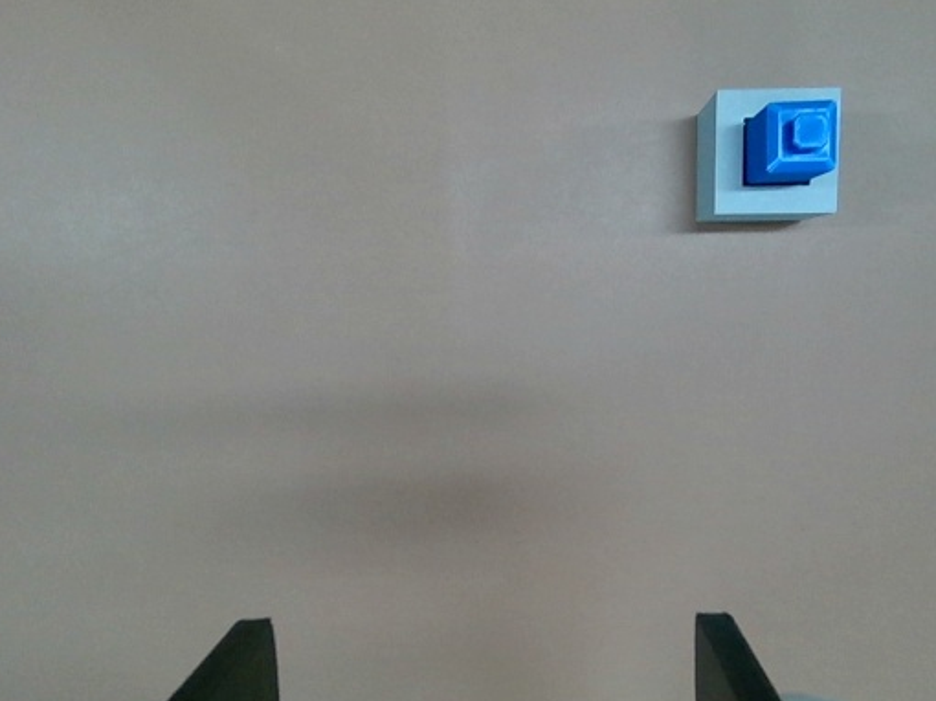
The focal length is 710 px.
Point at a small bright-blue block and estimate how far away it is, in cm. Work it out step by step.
Location: (791, 147)
Edge pixels: (746, 142), (835, 142)
Apparent span = 835 - 746 = 89 px
Real span ≈ 6.2 cm
Depth = focal length × real span / apparent span = 710 × 6.2 / 89 = 49.5 cm
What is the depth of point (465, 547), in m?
0.651
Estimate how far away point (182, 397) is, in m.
0.646
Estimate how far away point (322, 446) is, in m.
0.646
